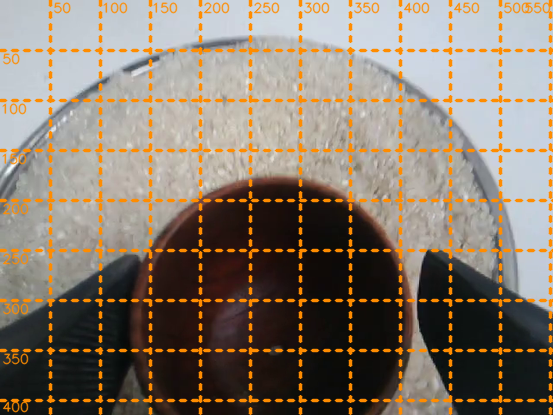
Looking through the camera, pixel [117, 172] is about 7.6 inches away.
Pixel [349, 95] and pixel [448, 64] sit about 4.1 inches from each other.
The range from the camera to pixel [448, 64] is 11.0 inches.
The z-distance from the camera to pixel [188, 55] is 9.2 inches.
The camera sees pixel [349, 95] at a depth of 8.5 inches.
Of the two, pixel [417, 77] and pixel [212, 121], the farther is pixel [417, 77].
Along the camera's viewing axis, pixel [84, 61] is 11.4 inches out.
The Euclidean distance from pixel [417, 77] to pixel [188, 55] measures 5.7 inches.
